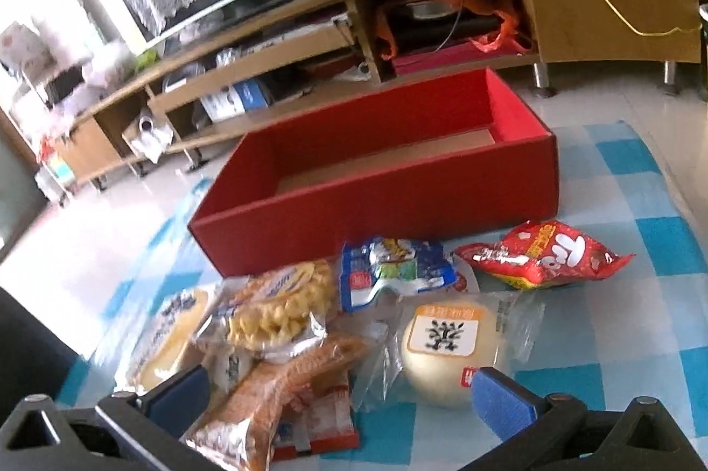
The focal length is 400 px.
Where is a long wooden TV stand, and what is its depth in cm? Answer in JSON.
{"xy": [572, 25], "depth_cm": 62.1}
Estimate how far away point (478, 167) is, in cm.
24.9
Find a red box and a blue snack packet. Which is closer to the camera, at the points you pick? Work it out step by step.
Red box: at (413, 139), depth ≈ 41.5 cm
Blue snack packet: at (410, 268), depth ≈ 23.4 cm
Comparison: 23.4 < 41.5
Closer to the camera: blue snack packet
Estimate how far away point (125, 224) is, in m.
1.276
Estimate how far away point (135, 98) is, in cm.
137.5
